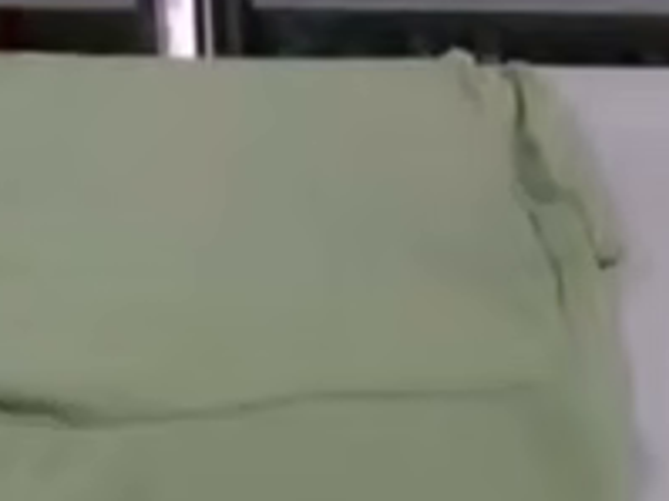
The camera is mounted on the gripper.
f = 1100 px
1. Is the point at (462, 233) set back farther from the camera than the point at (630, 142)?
No.
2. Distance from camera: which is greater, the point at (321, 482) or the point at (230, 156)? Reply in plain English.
The point at (230, 156), I'd say.
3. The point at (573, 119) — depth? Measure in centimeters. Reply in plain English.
54.9 centimetres or so.
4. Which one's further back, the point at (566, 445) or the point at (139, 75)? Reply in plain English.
Probably the point at (139, 75).
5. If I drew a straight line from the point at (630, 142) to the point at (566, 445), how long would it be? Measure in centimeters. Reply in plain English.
About 26.4 centimetres.
